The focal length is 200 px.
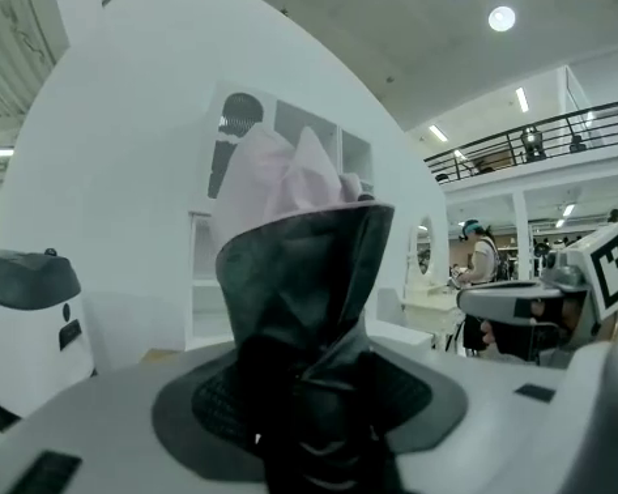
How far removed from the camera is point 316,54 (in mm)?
1283

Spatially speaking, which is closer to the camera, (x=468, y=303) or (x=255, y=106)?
(x=468, y=303)

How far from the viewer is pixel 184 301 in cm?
62.9

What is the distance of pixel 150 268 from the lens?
1.887 ft

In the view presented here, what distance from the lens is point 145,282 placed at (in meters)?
0.563

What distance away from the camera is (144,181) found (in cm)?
56.8

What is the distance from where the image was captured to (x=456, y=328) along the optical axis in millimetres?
1390

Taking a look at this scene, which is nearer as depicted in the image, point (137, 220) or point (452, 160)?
point (137, 220)

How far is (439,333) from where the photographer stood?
51.44 inches

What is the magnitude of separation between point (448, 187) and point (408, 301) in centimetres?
353.3

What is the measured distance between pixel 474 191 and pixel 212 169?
464.5 cm

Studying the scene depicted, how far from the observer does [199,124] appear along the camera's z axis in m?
0.693

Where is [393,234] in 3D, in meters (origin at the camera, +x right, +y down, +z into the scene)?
(0.713, -0.101, 1.579)

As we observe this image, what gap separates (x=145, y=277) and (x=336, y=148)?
42.23 inches

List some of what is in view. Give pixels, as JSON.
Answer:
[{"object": "umbrella", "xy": [301, 284]}]

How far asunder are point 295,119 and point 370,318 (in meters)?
1.217

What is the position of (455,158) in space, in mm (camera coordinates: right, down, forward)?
(3262, -1929, 3558)

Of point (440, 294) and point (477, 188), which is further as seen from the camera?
point (477, 188)
